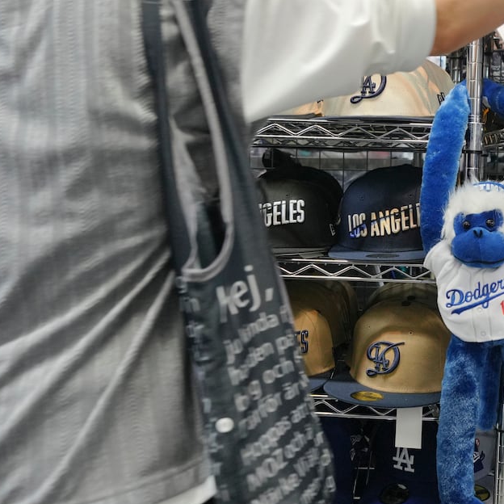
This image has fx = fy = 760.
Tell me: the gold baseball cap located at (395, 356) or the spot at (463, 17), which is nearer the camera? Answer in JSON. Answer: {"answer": "spot at (463, 17)"}
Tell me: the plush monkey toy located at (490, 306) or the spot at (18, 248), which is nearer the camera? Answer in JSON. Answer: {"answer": "spot at (18, 248)"}
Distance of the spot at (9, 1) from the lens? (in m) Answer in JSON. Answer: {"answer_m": 0.530}
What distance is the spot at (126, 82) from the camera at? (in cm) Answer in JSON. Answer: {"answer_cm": 51.6}
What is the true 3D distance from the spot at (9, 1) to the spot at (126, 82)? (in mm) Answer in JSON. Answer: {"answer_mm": 105}
